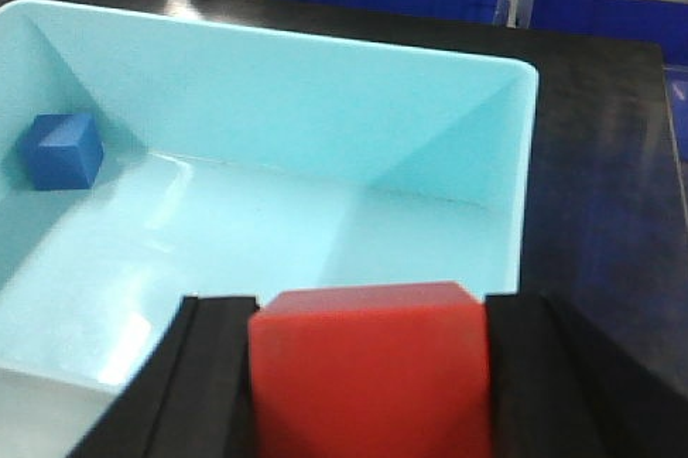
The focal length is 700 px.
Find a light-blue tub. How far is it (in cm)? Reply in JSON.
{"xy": [522, 153], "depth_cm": 31.7}
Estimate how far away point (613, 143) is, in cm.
49.1
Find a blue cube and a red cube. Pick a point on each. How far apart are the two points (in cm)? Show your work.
Blue cube: at (64, 150), depth ≈ 41.8 cm
Red cube: at (370, 395), depth ≈ 9.4 cm
Difference across the image ≈ 18.4 cm
Depth difference = 41.8 − 9.4 = 32.4 cm
Total distance = √(difference across the image² + depth difference²) = √(18.4² + 32.4²) = 37.3 cm
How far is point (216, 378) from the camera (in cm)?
8.7
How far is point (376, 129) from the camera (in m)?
0.42
